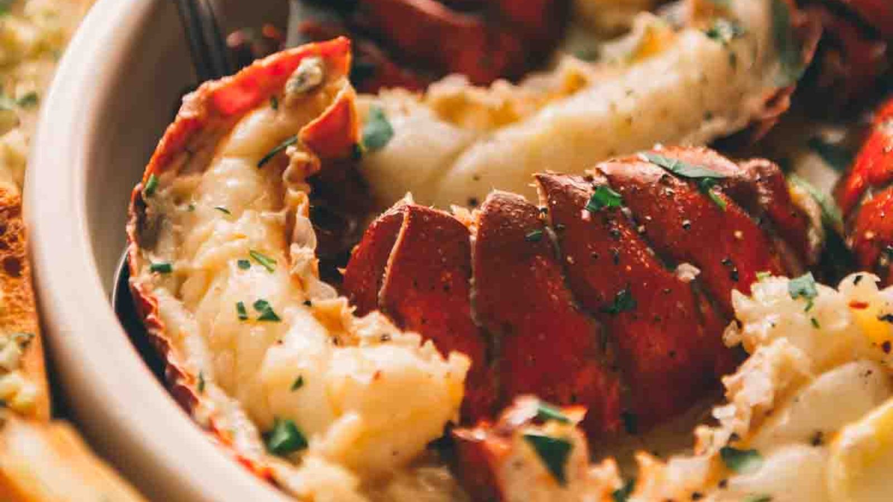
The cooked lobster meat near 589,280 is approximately five centimetres in width.
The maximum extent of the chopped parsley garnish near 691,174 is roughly two centimetres.
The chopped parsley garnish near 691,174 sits thirty-three centimetres from the camera.
